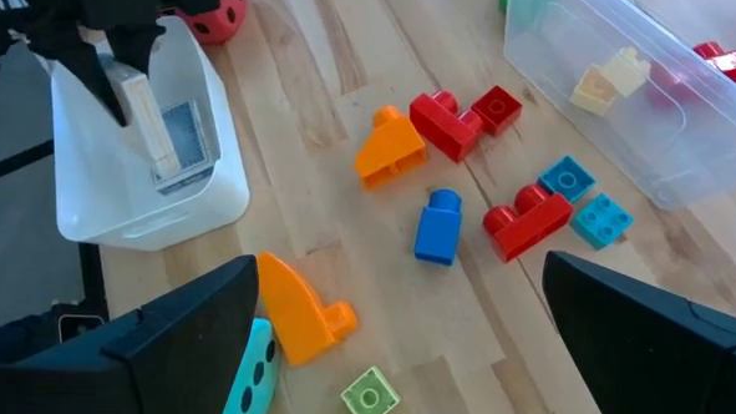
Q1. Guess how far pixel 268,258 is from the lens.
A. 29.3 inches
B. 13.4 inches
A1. B. 13.4 inches

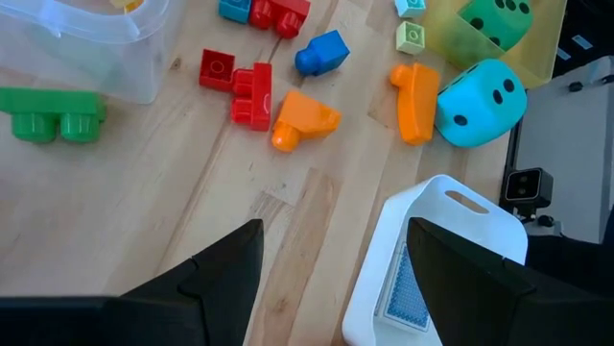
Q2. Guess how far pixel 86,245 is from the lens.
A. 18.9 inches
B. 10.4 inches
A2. B. 10.4 inches

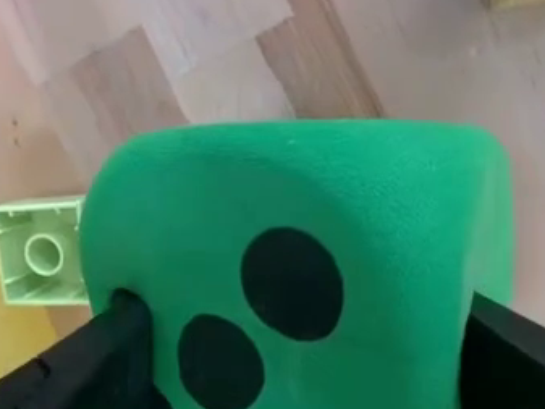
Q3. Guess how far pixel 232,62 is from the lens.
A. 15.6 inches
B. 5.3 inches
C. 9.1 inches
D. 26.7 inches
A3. B. 5.3 inches

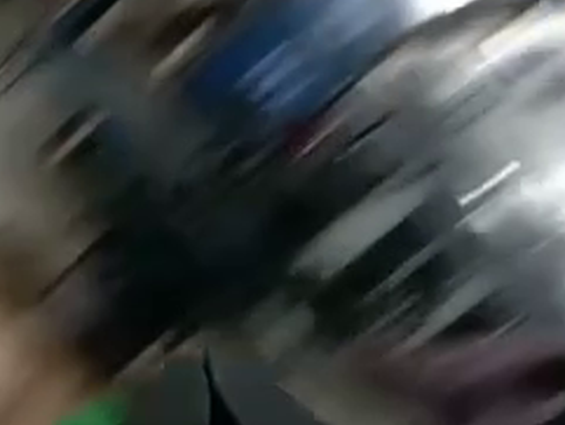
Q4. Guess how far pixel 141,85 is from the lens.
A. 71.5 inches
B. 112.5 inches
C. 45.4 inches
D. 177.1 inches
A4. B. 112.5 inches

